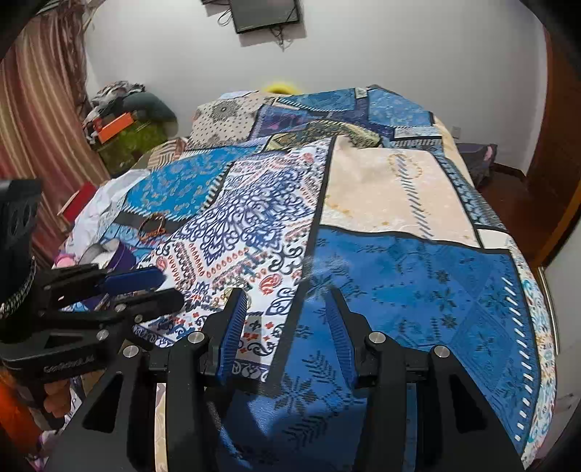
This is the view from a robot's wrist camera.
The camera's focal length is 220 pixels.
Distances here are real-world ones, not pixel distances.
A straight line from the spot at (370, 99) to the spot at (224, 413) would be 80.3 centimeters long.
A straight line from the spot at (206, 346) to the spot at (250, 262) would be 9.9 centimeters long.
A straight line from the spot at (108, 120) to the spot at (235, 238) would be 171.5 centimeters long.
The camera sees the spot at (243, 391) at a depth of 9.0 centimeters.
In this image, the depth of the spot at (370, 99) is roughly 58.7 centimeters.
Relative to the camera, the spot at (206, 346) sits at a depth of 7.3 centimeters.
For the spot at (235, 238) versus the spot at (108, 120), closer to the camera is the spot at (235, 238).
